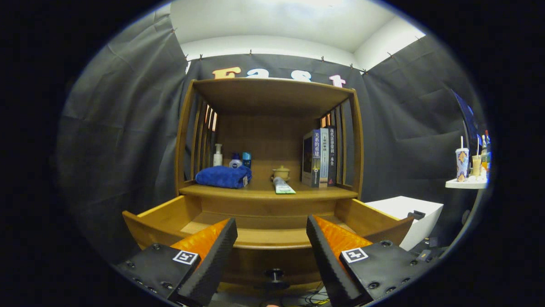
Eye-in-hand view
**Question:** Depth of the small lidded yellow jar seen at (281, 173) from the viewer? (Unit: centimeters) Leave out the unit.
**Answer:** 67.3

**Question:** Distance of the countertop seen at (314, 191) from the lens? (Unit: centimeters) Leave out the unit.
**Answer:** 46.4

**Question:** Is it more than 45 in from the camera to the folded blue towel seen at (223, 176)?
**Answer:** no

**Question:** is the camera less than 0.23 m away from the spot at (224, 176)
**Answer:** no

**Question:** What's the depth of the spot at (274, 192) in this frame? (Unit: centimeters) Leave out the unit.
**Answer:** 45.1

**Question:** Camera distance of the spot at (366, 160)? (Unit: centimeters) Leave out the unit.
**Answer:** 118.9

